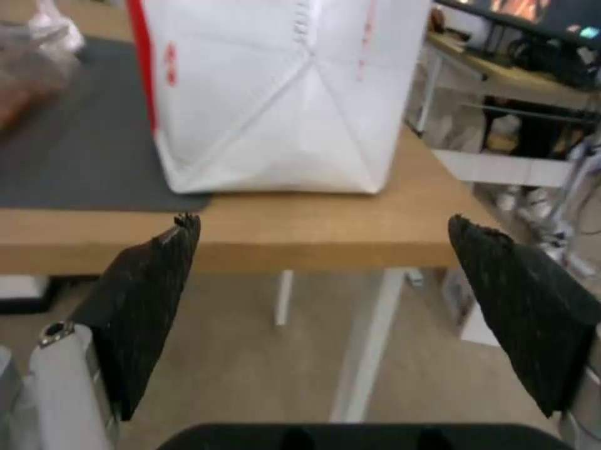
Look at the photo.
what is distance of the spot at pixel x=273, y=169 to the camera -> 28 centimetres
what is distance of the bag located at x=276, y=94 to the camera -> 25 centimetres
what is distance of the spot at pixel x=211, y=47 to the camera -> 23 centimetres
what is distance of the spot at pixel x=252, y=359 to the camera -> 116 centimetres
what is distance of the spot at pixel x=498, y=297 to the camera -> 10 centimetres
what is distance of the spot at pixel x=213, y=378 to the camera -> 109 centimetres
